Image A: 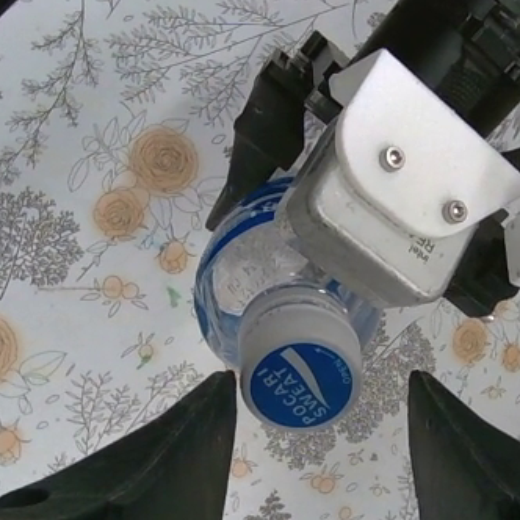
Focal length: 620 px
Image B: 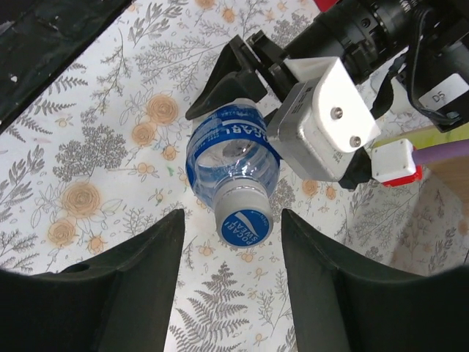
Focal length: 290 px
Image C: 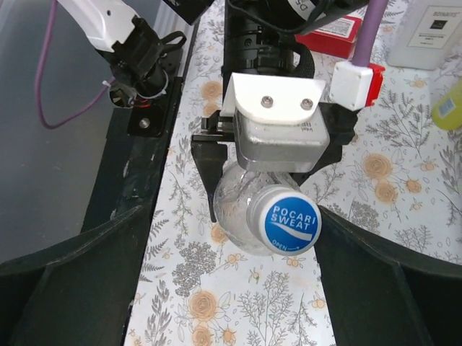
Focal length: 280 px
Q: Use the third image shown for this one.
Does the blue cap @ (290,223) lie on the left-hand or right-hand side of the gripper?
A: Right.
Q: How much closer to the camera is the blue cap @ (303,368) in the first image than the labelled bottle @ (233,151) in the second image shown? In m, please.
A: 0.024 metres.
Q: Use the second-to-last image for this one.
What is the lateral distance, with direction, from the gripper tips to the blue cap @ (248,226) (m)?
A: 0.008 metres right.
